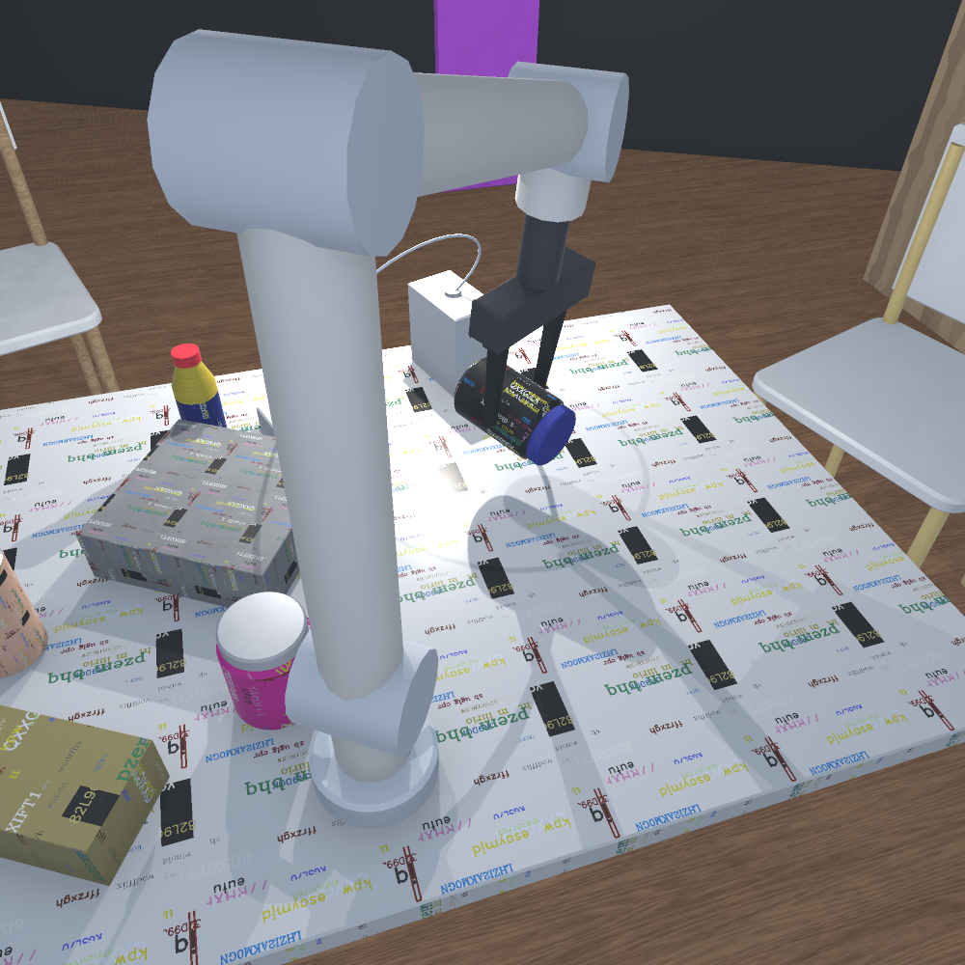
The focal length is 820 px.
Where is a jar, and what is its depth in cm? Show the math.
Position in the image: (261, 654)
Endpoints: (248, 723), (269, 591)
Span in the image = sqrt((269 - 248)**2 + (723 - 591)**2) = 134 px
Real span ~ 11.5 cm
Distance from the camera = focal length * real span / span in the image = 820 * 11.5 / 134 = 70.4 cm
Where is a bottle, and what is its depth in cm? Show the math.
Position in the image: (195, 388)
Endpoints: (183, 344), (203, 423)
Span in the image = sqrt((203 - 183)**2 + (423 - 344)**2) = 81 px
Real span ~ 9.2 cm
Distance from the camera = focal length * real span / span in the image = 820 * 9.2 / 81 = 93.1 cm
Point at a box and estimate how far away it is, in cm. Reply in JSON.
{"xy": [198, 519], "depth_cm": 81.5}
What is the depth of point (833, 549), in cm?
88.3
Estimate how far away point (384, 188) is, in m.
0.34
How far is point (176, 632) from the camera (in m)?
0.79
